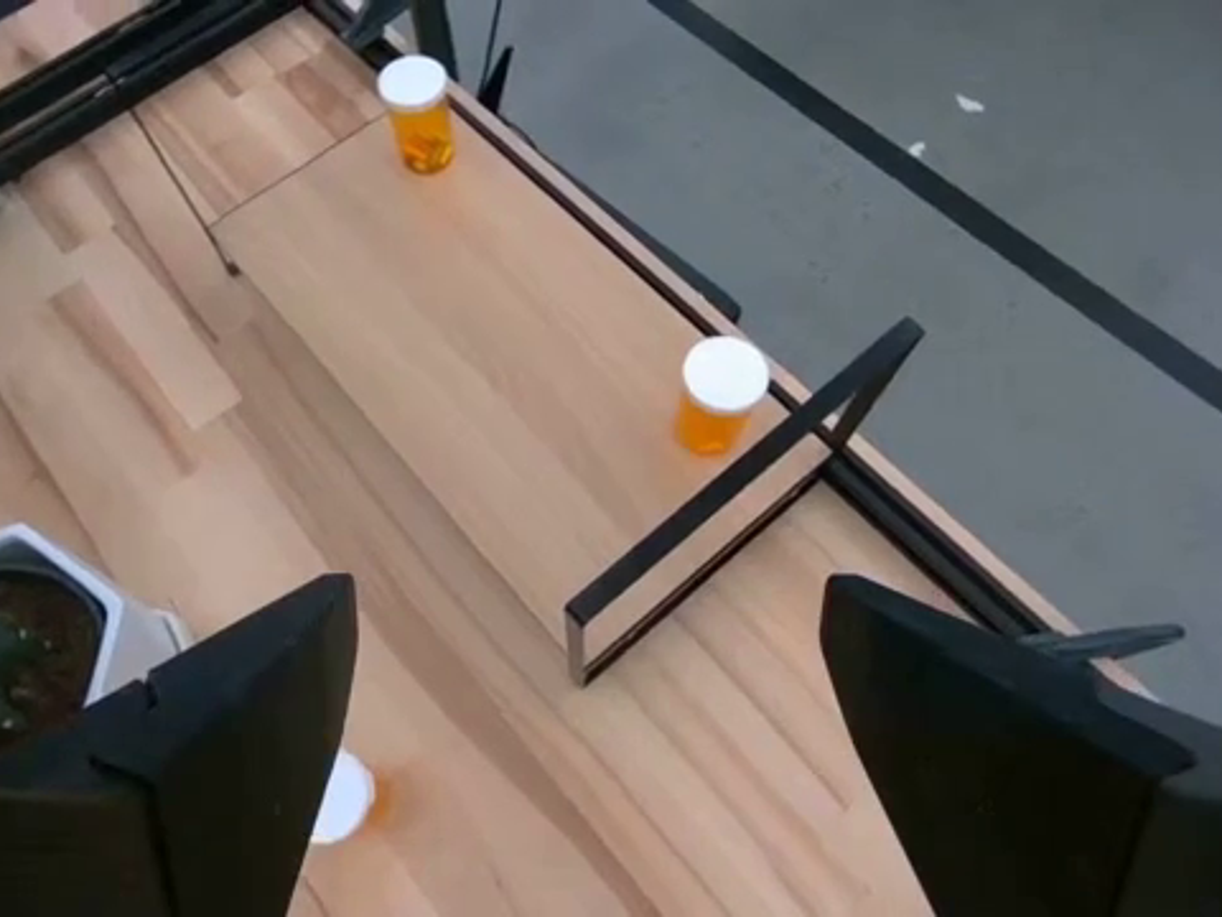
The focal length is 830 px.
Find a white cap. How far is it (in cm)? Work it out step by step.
Position in the image: (726, 370)
Edge pixels: (683, 375), (767, 375)
Size in the image = 767 − 683 = 84 px
True size ≈ 4.4 cm
Depth = focal length × true size / size in the image = 830 × 4.4 / 84 = 43.5 cm
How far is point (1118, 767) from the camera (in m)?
0.061
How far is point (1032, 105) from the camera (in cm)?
173.0
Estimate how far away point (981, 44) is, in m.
1.804
